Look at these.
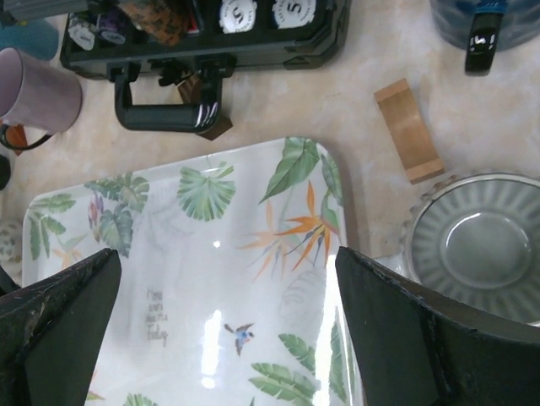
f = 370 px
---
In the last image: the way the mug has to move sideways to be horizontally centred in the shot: right.
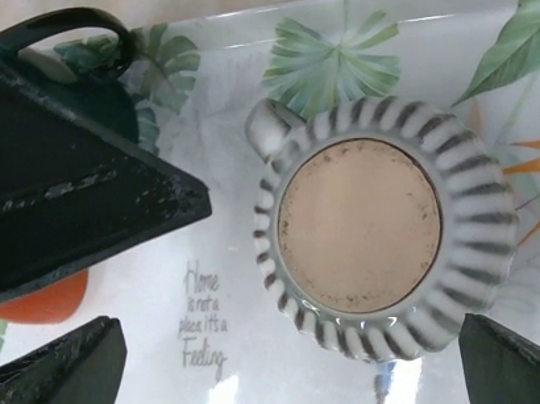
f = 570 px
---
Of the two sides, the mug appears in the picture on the right.
